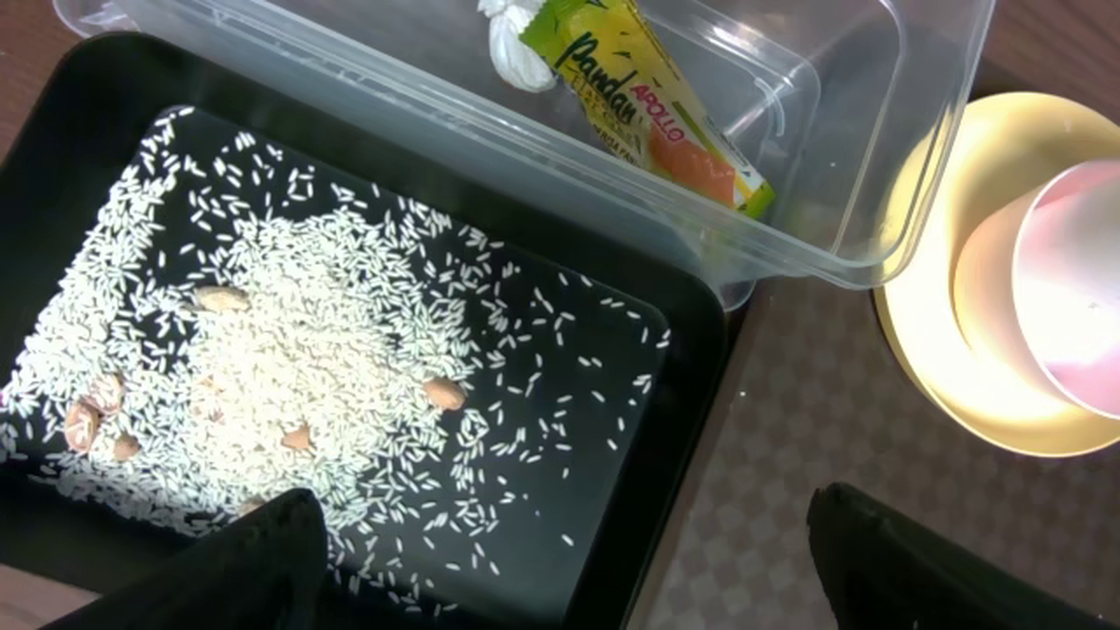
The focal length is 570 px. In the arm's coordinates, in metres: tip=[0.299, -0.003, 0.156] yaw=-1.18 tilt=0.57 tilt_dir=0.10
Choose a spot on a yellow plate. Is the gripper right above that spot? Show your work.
Yellow plate: pixel (1033, 133)
Where the gripper would land: (493, 422)
Error right in the image: about 0.289 m
Error up in the image: about 0.156 m
Image right, in the arm's axes = (cos(yaw), sin(yaw)) = (cos(-1.18), sin(-1.18)) = (0.381, -0.925)
Image up, in the arm's axes = (-sin(yaw), cos(yaw)) = (0.925, 0.381)
Move = error right * image right + error up * image up = 0.289 * (0.381, -0.925) + 0.156 * (0.925, 0.381) = (0.254, -0.208) m
Goal = tip + move = (0.299, -0.003) + (0.254, -0.208) = (0.553, -0.211) m
Length of the move = sqrt(0.254^2 + (-0.208)^2) = 0.328 m
Lined up (within 0.02 m)? 0.328 >= 0.02, so no
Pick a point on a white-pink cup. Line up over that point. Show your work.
White-pink cup: pixel (1036, 287)
Where the gripper would land: (493, 422)
Error right in the image: about 0.270 m
Error up in the image: about 0.067 m
Image right, in the arm's axes = (cos(yaw), sin(yaw)) = (cos(-1.18), sin(-1.18)) = (0.381, -0.925)
Image up, in the arm's axes = (-sin(yaw), cos(yaw)) = (0.925, 0.381)
Move = error right * image right + error up * image up = 0.270 * (0.381, -0.925) + 0.067 * (0.925, 0.381) = (0.165, -0.224) m
Goal = tip + move = (0.299, -0.003) + (0.165, -0.224) = (0.464, -0.227) m
Length of the move = sqrt(0.165^2 + (-0.224)^2) = 0.278 m
Lined up before the move (within 0.02 m)? 0.278 >= 0.02, so no
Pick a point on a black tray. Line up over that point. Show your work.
Black tray: pixel (126, 77)
Where the gripper would land: (493, 422)
Error right in the image: about -0.147 m
Error up in the image: about 0.136 m
Image right, in the arm's axes = (cos(yaw), sin(yaw)) = (cos(-1.18), sin(-1.18)) = (0.381, -0.925)
Image up, in the arm's axes = (-sin(yaw), cos(yaw)) = (0.925, 0.381)
Move = error right * image right + error up * image up = -0.147 * (0.381, -0.925) + 0.136 * (0.925, 0.381) = (0.070, 0.188) m
Goal = tip + move = (0.299, -0.003) + (0.070, 0.188) = (0.369, 0.185) m
Length of the move = sqrt(0.070^2 + 0.188^2) = 0.201 m
Lined up before the move (within 0.02 m)? 0.201 >= 0.02, so no
